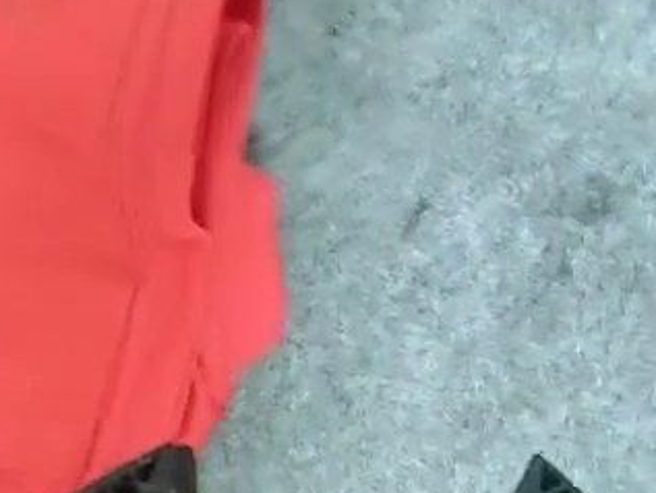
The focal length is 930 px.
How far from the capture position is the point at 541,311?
0.826 ft

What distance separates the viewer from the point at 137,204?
0.199 meters

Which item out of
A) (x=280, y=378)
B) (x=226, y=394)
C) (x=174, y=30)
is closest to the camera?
(x=174, y=30)

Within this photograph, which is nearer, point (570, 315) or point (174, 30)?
point (174, 30)

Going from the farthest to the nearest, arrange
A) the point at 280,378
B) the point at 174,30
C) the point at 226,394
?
1. the point at 280,378
2. the point at 226,394
3. the point at 174,30

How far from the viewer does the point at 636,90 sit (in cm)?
25.2

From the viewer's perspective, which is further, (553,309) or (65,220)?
(553,309)

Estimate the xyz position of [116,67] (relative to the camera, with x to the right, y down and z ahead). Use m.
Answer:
(-0.043, -0.036, 0.191)

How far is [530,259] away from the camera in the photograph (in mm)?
251

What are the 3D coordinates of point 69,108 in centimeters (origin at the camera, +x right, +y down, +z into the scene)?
(-5.4, -2.9, 19.4)

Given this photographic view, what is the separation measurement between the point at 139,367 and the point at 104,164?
4.6cm

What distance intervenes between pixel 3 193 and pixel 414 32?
11.3 cm

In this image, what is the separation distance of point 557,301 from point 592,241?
18mm

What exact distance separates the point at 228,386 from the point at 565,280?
0.315ft

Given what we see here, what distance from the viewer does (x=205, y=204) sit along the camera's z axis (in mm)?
203

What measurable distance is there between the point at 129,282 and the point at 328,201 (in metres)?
0.065

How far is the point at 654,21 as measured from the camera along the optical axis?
0.252 meters

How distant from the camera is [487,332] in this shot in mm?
251

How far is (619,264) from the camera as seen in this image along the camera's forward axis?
0.253 metres

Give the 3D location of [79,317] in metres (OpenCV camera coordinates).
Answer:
(-0.055, 0.016, 0.203)

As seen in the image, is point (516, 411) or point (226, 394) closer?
point (226, 394)

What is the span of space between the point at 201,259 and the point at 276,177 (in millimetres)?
48

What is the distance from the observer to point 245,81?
206 millimetres
